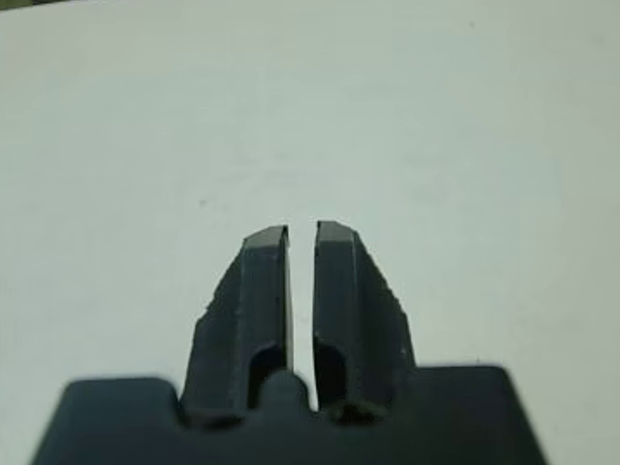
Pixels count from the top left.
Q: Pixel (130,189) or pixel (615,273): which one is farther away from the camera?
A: Pixel (130,189)
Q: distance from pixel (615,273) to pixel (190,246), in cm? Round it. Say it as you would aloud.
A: Sixteen centimetres
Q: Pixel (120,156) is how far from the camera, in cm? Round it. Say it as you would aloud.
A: Twenty-seven centimetres
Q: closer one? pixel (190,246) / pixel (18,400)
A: Pixel (18,400)
